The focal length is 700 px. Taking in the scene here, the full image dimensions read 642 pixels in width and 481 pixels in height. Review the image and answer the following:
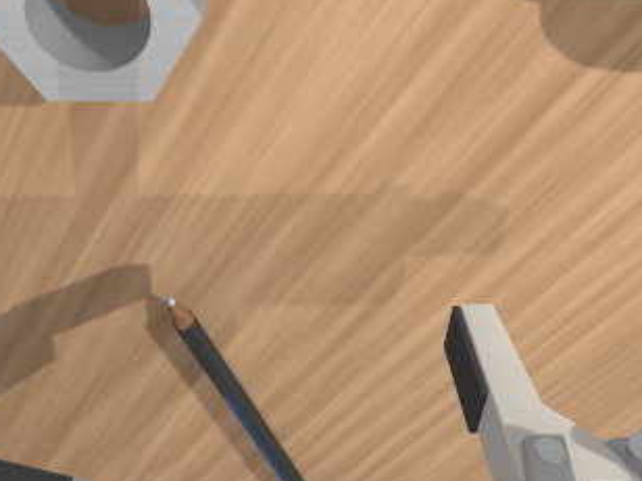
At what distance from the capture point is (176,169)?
0.595ft

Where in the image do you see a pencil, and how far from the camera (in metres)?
(242, 407), 0.246 metres

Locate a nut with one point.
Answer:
[71, 40]

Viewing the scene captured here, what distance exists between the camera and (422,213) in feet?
0.657

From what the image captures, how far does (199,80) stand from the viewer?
0.534 feet

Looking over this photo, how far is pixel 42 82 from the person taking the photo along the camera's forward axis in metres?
0.136

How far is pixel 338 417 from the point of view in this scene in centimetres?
26.9
